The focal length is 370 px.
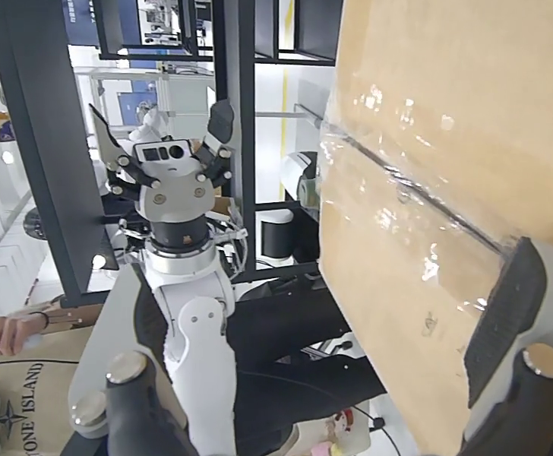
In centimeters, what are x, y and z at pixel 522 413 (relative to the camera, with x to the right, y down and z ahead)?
(4.3, 3.4, 5.8)

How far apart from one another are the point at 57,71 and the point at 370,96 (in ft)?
2.227

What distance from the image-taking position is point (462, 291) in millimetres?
138

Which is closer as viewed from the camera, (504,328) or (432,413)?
(504,328)

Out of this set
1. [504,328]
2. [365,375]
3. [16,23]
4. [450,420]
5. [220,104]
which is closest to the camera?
[504,328]

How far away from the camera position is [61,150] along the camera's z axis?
0.678 metres

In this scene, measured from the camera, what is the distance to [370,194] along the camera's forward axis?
0.649ft

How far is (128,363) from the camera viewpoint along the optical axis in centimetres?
8.5

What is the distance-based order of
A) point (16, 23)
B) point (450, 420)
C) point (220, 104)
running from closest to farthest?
point (450, 420) → point (220, 104) → point (16, 23)

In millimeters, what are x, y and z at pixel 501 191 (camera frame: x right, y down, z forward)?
(75, -11, 111)

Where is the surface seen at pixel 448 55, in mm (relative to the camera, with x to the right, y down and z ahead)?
(64, -64, 127)

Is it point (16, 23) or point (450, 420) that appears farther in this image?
point (16, 23)

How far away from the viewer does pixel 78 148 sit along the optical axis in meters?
0.775

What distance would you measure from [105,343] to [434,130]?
0.132m

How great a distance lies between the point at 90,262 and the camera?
0.791 metres

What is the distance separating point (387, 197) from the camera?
0.182 meters

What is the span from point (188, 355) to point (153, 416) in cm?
38.9

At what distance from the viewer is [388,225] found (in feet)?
0.604

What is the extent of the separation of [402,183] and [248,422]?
77.4cm

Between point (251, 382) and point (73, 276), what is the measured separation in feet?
1.382

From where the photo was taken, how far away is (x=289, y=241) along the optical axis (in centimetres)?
142.1

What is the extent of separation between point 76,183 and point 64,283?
0.608ft

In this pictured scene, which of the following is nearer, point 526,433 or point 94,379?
point 526,433
